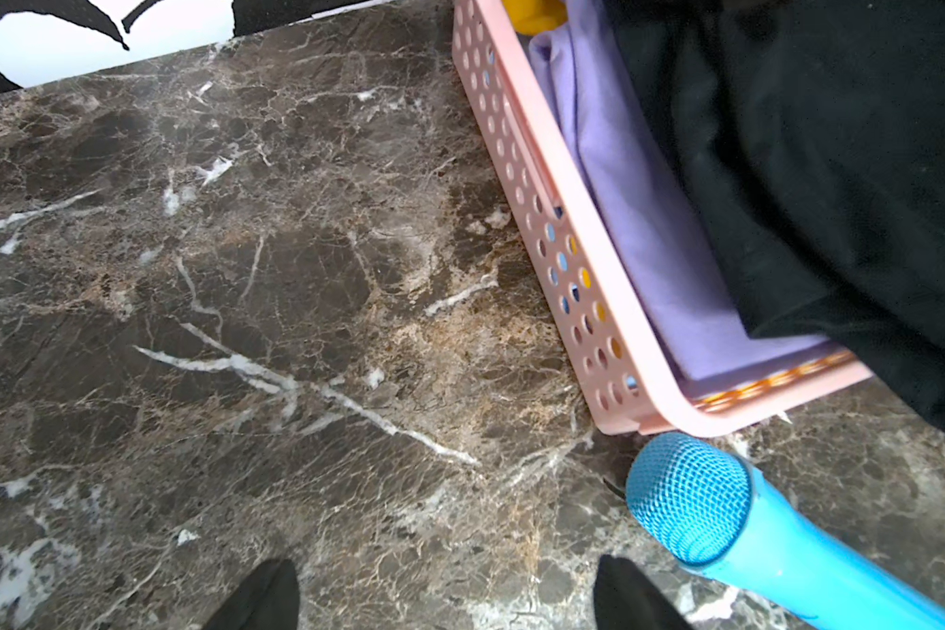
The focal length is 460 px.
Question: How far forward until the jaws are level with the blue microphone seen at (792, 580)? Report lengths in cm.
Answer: 5.2 centimetres

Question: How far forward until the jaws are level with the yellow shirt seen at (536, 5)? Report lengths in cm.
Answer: 23.6 centimetres

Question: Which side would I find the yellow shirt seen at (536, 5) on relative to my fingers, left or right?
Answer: right

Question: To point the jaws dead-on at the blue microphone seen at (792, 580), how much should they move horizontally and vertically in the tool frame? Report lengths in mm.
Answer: right by 133 millimetres, then down by 75 millimetres

